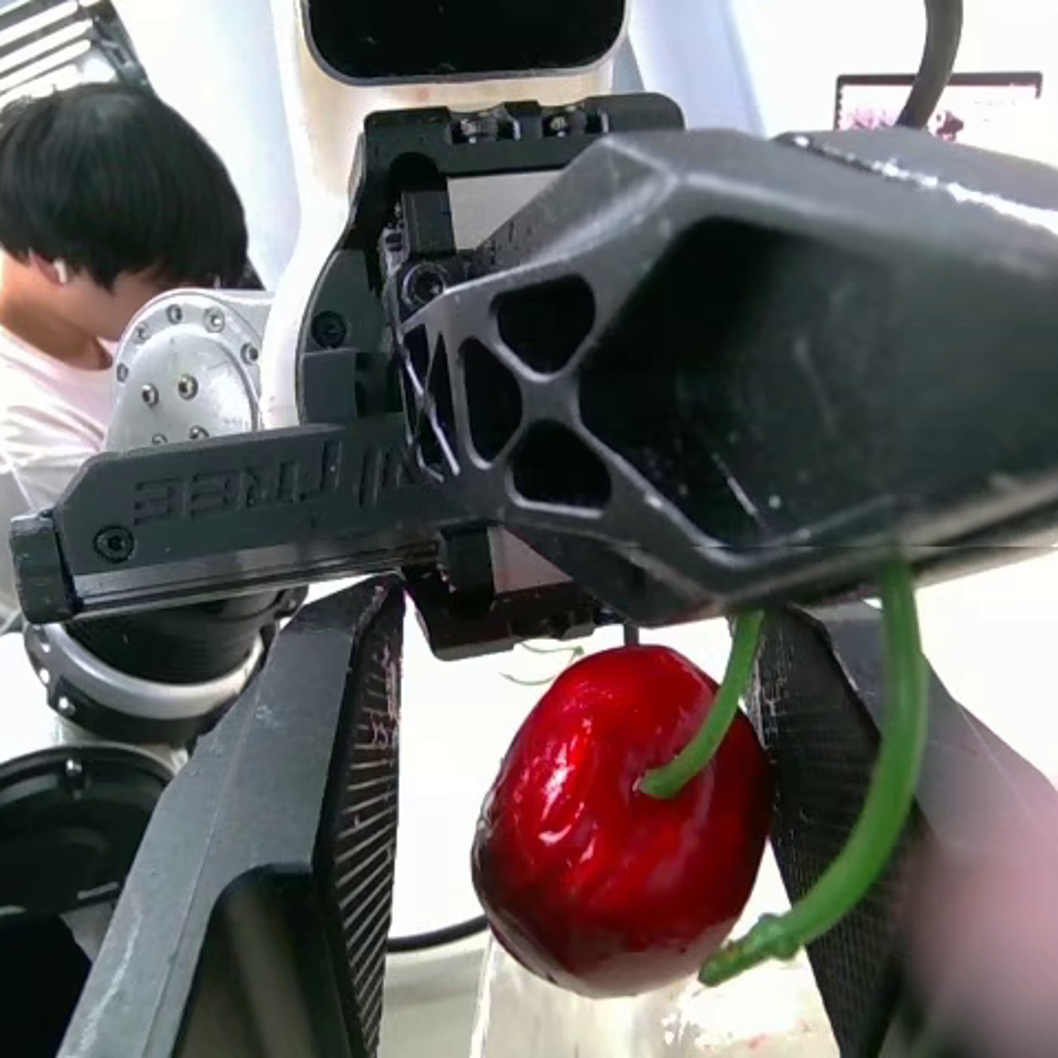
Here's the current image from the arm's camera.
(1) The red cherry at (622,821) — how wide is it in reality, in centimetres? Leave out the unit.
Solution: 2.4
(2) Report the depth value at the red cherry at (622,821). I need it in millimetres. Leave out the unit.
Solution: 72
